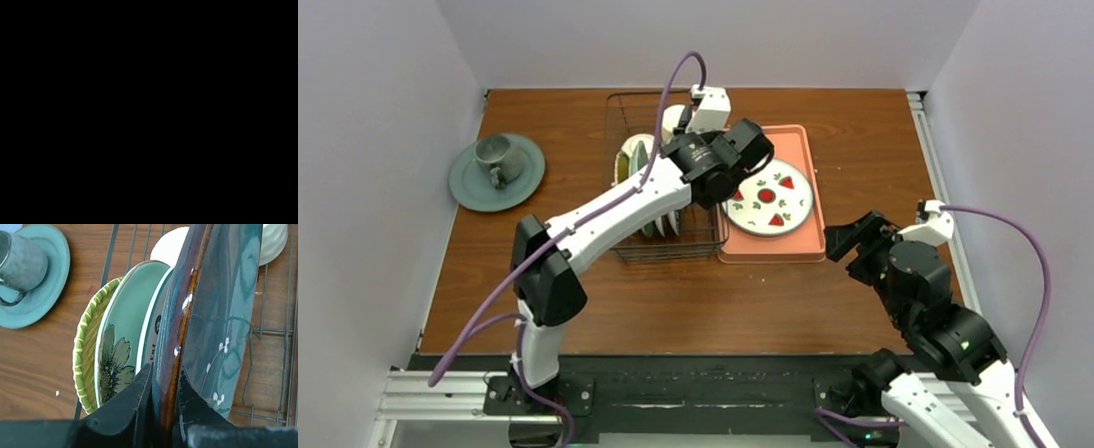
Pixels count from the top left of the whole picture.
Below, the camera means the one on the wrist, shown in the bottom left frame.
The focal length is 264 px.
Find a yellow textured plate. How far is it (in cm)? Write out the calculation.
Pixel: (85, 347)
Edges: (80, 400), (102, 287)
Apparent size = sqrt((102 - 80)**2 + (400 - 287)**2) = 115 px
Physical size ~ 10.7 cm
Distance = focal length * physical size / apparent size = 264 * 10.7 / 115 = 24.6 cm
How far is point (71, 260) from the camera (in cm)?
50.5
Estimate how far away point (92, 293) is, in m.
0.47
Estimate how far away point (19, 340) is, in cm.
50.4
